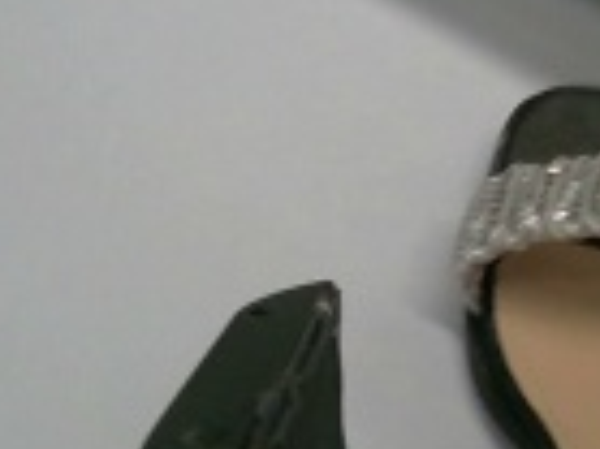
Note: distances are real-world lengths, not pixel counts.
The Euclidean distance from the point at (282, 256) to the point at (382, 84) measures 71 mm.
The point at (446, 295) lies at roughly 257 mm from the camera.
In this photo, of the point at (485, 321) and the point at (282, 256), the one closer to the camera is the point at (485, 321).
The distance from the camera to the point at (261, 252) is 277 mm.
